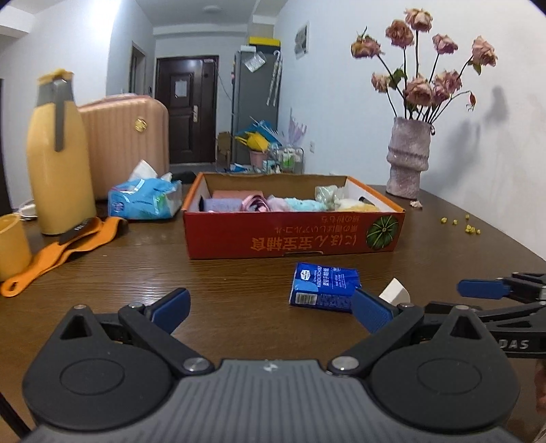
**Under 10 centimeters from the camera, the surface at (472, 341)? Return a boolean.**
true

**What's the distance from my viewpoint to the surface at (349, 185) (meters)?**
~0.536 meters

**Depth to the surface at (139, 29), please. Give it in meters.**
~2.430 meters

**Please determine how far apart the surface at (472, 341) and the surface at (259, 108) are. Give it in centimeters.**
~314.7 centimeters

